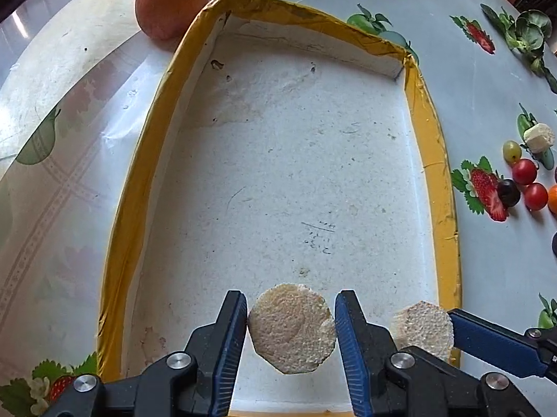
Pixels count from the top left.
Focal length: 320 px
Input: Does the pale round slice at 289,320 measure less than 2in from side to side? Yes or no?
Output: Yes.
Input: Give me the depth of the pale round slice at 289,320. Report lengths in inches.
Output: 4.7
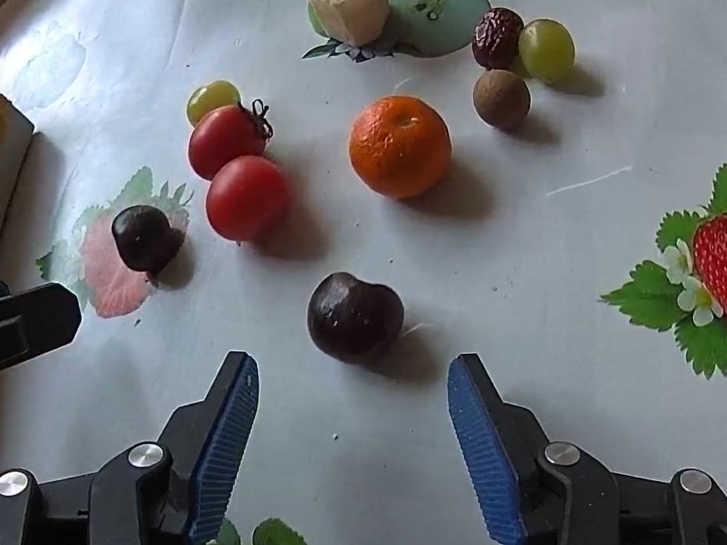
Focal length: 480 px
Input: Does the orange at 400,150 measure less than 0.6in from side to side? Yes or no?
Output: No.
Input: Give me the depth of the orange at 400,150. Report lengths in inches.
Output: 5.9
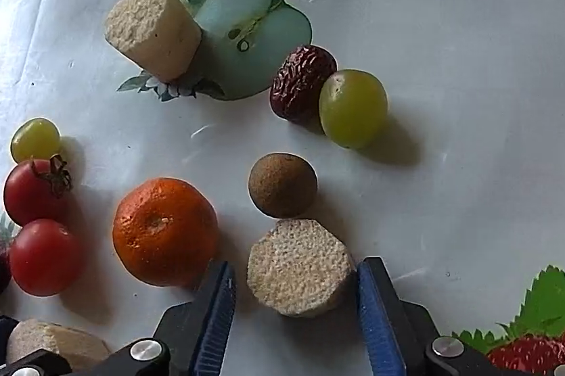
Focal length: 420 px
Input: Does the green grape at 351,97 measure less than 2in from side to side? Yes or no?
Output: Yes.
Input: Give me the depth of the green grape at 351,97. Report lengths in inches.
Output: 5.2
